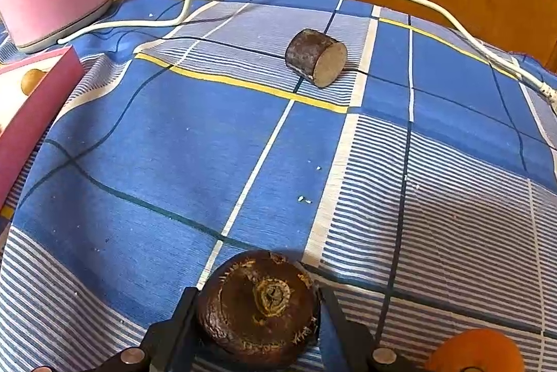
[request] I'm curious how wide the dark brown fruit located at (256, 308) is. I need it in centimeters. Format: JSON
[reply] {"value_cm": 4.0}
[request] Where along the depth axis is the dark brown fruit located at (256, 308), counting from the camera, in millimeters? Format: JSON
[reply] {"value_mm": 101}
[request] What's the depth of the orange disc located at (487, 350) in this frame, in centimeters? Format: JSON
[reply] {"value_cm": 7.7}
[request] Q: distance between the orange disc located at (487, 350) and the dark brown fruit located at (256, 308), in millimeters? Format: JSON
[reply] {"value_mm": 82}
